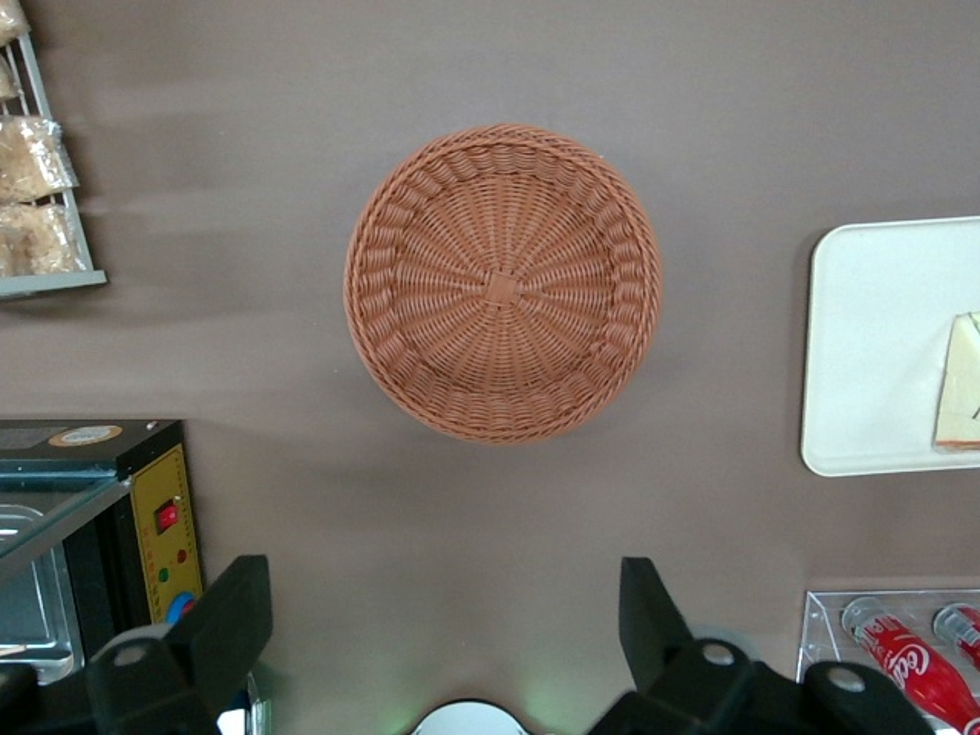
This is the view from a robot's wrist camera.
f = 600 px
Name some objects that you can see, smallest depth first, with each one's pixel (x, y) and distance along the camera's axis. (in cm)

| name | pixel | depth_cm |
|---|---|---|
| black yellow toaster oven | [98, 538] | 52.2 |
| plastic-wrapped bread | [14, 242] | 54.7 |
| gray rack | [26, 103] | 54.9 |
| plastic-wrapped bread | [52, 239] | 55.1 |
| round wicker basket | [503, 282] | 58.5 |
| red cola bottle | [916, 668] | 60.0 |
| white rectangular tray | [885, 299] | 60.1 |

